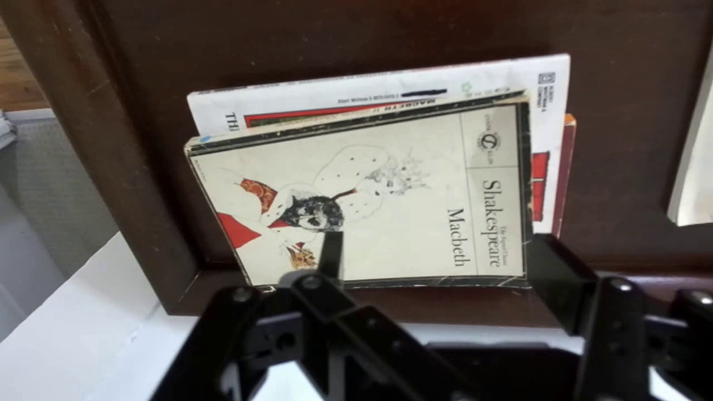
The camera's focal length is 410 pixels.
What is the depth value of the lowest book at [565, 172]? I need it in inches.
It's about 8.5 in away.

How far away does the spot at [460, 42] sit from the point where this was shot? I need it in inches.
It's about 8.1 in away.

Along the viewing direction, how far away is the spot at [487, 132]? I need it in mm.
200 mm or so.

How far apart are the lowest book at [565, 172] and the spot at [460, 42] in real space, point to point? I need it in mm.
Around 87 mm.

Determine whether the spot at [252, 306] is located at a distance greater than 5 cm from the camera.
yes

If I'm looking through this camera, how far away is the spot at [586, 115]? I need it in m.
I'd say 0.216 m.

